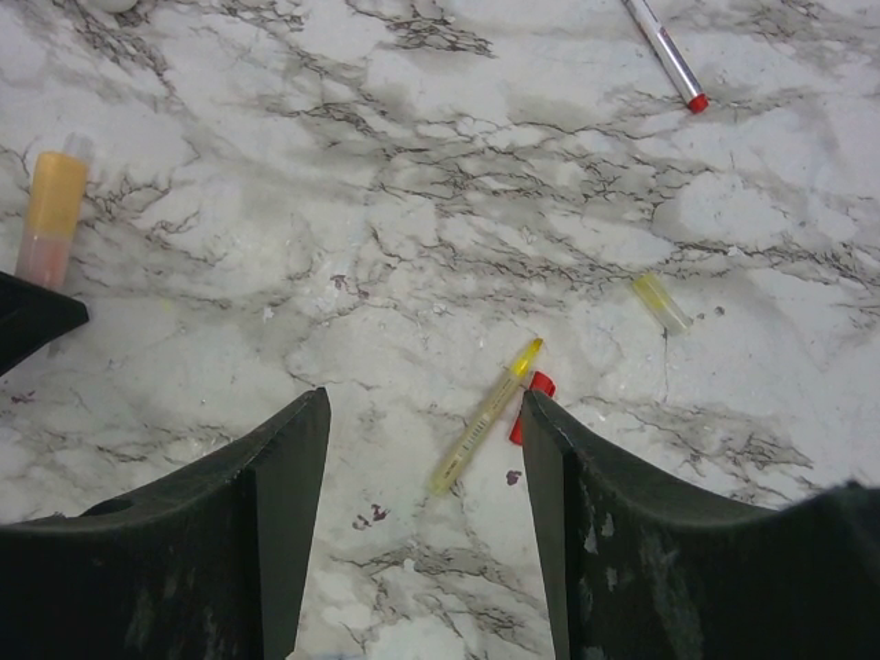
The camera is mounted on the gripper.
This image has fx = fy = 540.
- Sliding the translucent yellowish pen cap at pixel 649,289 straight sideways out of the frame, which way is the shorter trip, right or left?
1) right
2) left
- 1)
- With zero at the image's left edge, would a horizontal ruler reading at the red cap at pixel 697,103 exceed one at the yellow cap at pixel 59,175?
1) yes
2) no
- 1)
- Would denying that the red cap at pixel 697,103 is to the right of the yellow cap at pixel 59,175 be a mistake?
1) yes
2) no
- 1)
- A curtain is raised over the photo from its bottom edge. Which of the translucent yellowish pen cap at pixel 649,289 or the red cap at pixel 697,103 gets covered first?
1) the red cap
2) the translucent yellowish pen cap
- 2)
- To centre the translucent yellowish pen cap at pixel 649,289 in a zoomed-in view, which direction should the image itself be dragged, left or right?
1) left
2) right
- 1)
- A horizontal line sweeps up the photo from the bottom edge. Which of the translucent yellowish pen cap at pixel 649,289 or the red cap at pixel 697,103 does it touch first?
1) the translucent yellowish pen cap
2) the red cap
- 1)
